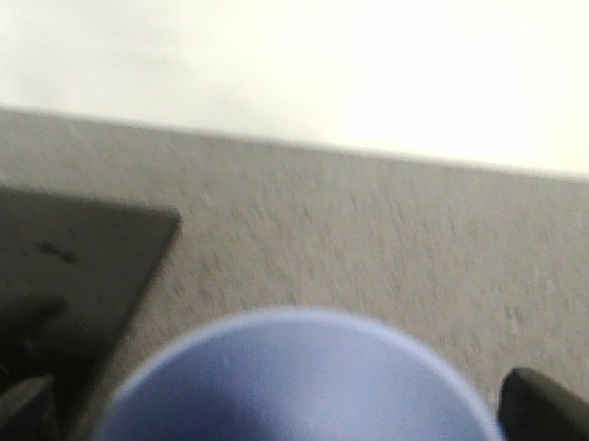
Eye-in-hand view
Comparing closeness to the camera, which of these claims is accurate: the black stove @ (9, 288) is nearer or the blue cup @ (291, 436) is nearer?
The blue cup is nearer.
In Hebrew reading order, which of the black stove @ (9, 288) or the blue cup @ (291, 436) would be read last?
The black stove.
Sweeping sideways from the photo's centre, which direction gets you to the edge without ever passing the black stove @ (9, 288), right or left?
Right.
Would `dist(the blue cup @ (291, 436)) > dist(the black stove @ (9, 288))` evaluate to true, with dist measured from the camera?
No.
